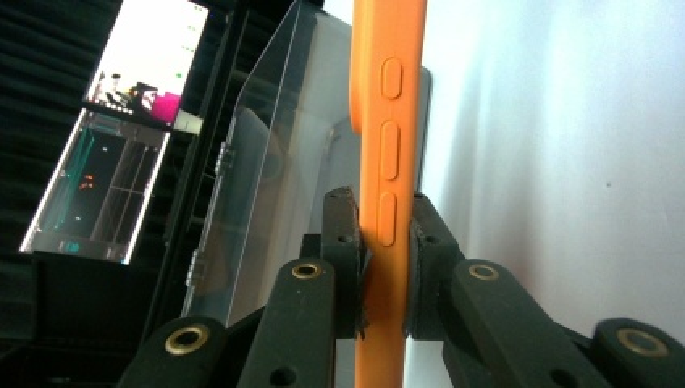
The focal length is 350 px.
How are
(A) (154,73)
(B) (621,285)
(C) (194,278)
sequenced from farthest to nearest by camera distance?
(A) (154,73)
(C) (194,278)
(B) (621,285)

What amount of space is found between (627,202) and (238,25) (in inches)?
53.38

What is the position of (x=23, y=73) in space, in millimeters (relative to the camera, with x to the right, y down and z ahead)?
(-1342, -508, 1466)

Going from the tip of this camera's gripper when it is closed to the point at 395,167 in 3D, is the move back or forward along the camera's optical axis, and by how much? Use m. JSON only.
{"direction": "back", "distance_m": 0.034}

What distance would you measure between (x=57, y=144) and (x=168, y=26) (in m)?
0.69

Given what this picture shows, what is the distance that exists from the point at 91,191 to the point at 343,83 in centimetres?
143.3

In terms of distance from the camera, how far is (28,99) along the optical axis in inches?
57.49

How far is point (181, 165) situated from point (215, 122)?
0.44 metres

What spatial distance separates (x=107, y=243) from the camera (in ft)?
4.20

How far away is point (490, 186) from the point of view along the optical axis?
17.4 cm

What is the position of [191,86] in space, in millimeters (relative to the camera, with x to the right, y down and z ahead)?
(-650, -464, 1502)

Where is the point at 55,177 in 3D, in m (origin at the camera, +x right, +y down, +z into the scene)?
(-1.033, -0.062, 1.252)

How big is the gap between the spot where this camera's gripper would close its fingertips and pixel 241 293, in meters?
0.08

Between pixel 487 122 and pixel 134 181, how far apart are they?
146.1 centimetres

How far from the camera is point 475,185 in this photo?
0.18 m

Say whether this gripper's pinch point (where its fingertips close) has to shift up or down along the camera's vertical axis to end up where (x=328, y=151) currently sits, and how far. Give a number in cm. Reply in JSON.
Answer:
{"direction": "up", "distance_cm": 3.1}

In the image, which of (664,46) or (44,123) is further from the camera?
(44,123)

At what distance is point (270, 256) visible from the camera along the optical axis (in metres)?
0.16

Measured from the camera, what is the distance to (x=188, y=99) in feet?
4.90

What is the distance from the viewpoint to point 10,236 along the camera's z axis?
4.490 feet

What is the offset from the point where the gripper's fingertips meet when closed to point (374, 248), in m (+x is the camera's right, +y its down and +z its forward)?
(-0.002, 0.005, -0.030)

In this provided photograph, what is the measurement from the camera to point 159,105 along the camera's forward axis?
1.42 meters

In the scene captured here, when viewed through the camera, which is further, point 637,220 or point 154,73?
point 154,73

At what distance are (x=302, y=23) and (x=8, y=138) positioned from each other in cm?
181.6

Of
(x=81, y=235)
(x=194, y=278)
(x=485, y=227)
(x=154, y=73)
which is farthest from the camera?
(x=154, y=73)

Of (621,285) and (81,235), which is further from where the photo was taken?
(81,235)

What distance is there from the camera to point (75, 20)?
1.58 meters
